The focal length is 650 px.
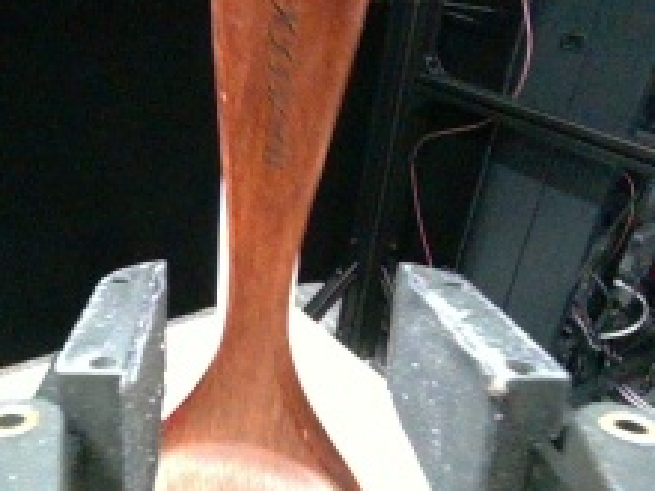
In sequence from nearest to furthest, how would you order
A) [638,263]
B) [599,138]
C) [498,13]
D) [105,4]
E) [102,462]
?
[102,462] < [105,4] < [599,138] < [498,13] < [638,263]

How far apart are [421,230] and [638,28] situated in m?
0.577

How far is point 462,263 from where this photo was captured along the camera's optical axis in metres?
1.540

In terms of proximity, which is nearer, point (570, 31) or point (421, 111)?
point (570, 31)

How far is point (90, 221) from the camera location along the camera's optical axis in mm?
1163

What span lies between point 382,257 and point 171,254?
1.604 feet

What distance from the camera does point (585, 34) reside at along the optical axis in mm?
1209

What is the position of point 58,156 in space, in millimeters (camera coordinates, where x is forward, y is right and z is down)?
(1066, -466, -156)

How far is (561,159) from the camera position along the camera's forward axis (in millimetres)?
1315

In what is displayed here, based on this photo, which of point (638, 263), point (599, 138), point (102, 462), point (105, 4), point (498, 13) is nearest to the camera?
point (102, 462)

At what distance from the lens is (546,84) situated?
1.282 meters

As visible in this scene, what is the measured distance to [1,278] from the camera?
3.566 ft

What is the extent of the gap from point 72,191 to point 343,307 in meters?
0.738

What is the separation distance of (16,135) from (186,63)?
333mm

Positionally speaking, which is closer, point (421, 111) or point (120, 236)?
point (120, 236)

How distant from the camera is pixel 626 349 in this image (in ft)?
5.615

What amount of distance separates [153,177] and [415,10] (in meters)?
0.577

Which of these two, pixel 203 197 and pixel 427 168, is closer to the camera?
pixel 203 197

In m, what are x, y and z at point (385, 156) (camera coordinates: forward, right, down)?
(1.396, 0.114, -0.185)

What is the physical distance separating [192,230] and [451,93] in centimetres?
58.0

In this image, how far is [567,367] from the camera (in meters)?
1.627

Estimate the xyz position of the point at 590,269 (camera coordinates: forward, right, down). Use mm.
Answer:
(1555, 574, 55)

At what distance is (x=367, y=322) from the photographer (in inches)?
62.23
